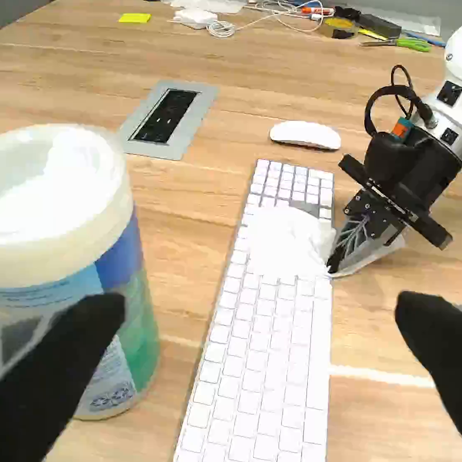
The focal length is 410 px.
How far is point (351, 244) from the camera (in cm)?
42.9
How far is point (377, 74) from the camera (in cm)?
88.3
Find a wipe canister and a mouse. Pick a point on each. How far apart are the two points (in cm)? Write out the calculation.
Wipe canister: pixel (34, 215), depth ~ 19.3 cm
Mouse: pixel (306, 134), depth ~ 64.2 cm
Gap in the image plane ~ 20.7 cm
Depth gap = 64.2 - 19.3 = 44.9 cm
Distance = sqrt(gap in the image plane**2 + depth gap**2) = sqrt(20.7**2 + 44.9**2) = 49.4 cm
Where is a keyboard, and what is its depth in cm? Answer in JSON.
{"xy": [250, 449], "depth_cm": 29.8}
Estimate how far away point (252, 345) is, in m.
0.365
